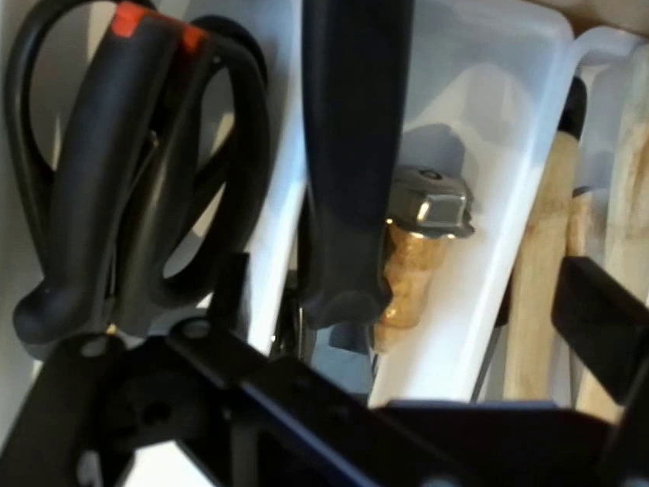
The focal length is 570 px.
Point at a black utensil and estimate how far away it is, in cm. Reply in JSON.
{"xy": [358, 124], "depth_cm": 16.5}
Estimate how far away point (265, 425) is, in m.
0.088
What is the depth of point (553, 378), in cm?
24.6
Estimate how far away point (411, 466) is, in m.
0.072
